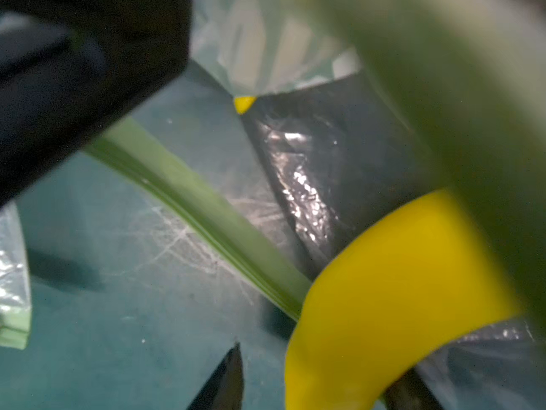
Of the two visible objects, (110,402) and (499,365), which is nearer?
(499,365)

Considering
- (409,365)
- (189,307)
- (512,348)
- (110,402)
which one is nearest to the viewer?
(409,365)

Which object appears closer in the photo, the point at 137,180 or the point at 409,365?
the point at 409,365

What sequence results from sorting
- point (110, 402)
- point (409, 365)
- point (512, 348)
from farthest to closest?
point (110, 402), point (512, 348), point (409, 365)

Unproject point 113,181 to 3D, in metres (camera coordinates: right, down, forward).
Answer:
(-0.058, -0.008, 0.113)

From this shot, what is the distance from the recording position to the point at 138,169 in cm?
10.8

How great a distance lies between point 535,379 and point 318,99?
11.7cm

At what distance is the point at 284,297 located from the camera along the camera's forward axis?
4.14 inches

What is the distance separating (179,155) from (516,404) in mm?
147

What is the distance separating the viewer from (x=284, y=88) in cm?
8.6

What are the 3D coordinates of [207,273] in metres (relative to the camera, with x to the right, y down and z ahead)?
(-0.024, 0.025, 0.113)

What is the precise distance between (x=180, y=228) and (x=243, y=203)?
0.028 metres

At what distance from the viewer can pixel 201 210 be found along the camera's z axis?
0.346 feet

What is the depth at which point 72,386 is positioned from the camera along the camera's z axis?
14.9 cm

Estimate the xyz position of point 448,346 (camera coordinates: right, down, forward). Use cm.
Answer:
(6.3, 4.7, 9.4)

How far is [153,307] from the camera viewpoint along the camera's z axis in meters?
0.123

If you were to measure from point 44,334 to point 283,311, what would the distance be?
116mm

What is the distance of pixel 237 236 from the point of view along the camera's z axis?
4.11 inches

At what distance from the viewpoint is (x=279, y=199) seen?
3.80 inches

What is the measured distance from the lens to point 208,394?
2.96 inches

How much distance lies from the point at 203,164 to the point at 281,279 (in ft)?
0.154

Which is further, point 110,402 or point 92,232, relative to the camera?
point 110,402
